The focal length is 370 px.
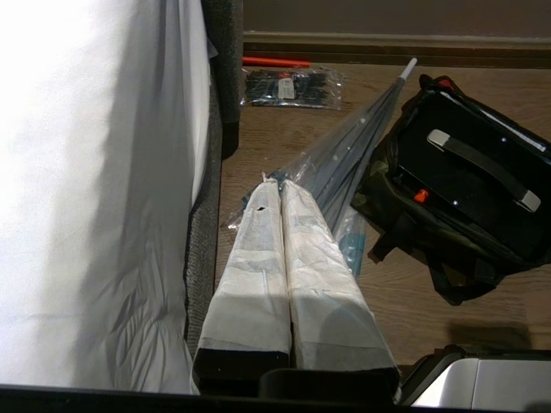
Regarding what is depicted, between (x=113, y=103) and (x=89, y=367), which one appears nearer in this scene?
(x=89, y=367)

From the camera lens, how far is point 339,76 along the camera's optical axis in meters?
0.88

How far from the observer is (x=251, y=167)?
0.80 metres

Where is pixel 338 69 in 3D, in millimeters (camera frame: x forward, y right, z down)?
(886, 142, -318)

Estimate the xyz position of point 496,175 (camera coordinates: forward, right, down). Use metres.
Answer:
(0.625, 0.348, -0.049)

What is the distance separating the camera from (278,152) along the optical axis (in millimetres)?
817

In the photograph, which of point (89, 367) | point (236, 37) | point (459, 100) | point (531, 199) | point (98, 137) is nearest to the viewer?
point (89, 367)

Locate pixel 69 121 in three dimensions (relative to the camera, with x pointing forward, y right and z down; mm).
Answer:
(176, -102, -42)

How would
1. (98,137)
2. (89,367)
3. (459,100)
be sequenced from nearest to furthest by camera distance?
(89,367) → (98,137) → (459,100)

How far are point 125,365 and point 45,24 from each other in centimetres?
18.5

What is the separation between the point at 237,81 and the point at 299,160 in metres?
0.24

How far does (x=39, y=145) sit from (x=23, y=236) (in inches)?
1.72

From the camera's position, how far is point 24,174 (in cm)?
15.6

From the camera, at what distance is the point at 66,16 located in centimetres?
18.8

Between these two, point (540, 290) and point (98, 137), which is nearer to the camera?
point (98, 137)

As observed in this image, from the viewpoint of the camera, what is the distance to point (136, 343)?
0.21 m

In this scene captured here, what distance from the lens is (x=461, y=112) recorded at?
692 millimetres

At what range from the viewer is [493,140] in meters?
0.67

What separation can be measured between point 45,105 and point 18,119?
0.047 ft

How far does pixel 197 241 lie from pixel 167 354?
0.18 m

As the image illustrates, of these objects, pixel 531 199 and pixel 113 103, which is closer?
pixel 113 103

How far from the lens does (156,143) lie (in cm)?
25.4

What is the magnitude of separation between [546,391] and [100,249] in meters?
0.51
